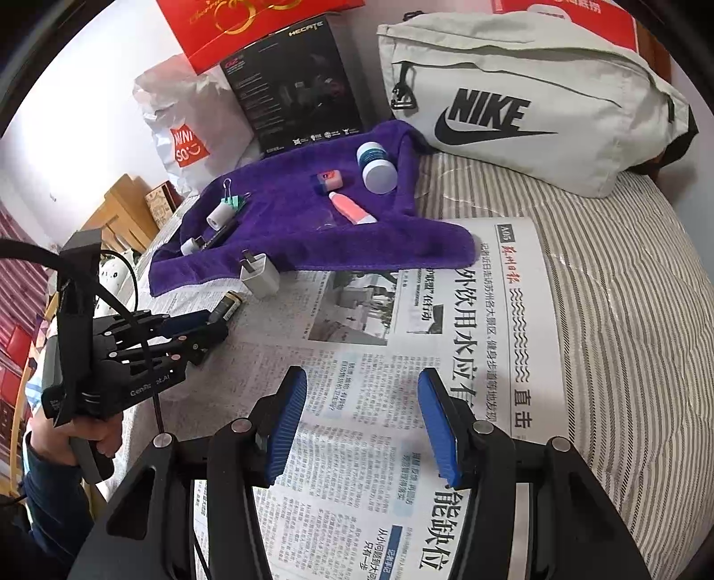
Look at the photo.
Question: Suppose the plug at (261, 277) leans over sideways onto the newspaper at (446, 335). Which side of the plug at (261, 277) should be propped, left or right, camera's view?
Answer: right

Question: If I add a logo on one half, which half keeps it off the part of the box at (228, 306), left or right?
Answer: right

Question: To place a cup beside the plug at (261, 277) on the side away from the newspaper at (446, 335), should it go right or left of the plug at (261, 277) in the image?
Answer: left

